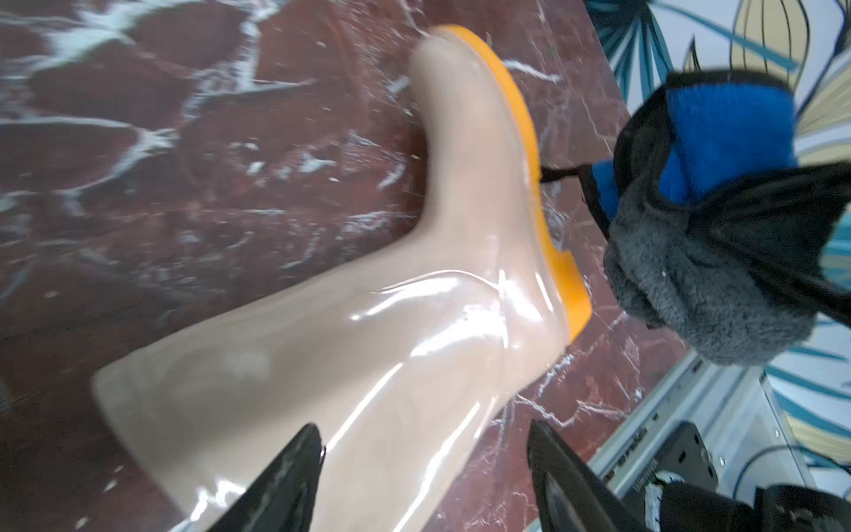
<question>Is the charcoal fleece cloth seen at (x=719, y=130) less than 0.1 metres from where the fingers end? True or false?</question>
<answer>false</answer>
